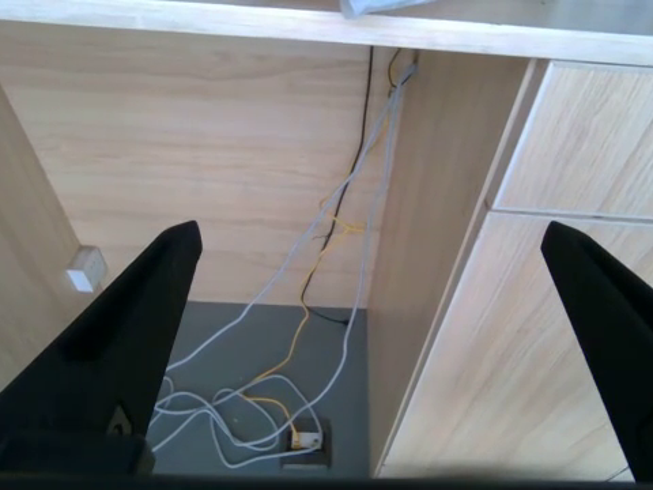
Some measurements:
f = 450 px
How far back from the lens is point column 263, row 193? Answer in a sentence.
The camera is separated from point column 263, row 193 by 39.7 inches.

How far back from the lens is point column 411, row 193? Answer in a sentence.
The camera is separated from point column 411, row 193 by 27.5 inches.

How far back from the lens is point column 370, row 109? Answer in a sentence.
The camera is separated from point column 370, row 109 by 33.2 inches.

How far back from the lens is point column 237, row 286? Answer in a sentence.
The camera is separated from point column 237, row 286 by 48.9 inches.

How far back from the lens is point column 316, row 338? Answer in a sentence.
The camera is separated from point column 316, row 338 by 47.6 inches.

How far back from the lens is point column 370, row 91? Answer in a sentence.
The camera is separated from point column 370, row 91 by 32.3 inches.

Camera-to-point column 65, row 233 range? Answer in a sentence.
Point column 65, row 233 lies at roughly 42.5 inches from the camera.

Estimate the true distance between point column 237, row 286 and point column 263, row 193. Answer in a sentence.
Going straight from point column 237, row 286 to point column 263, row 193 covers 13.4 inches.

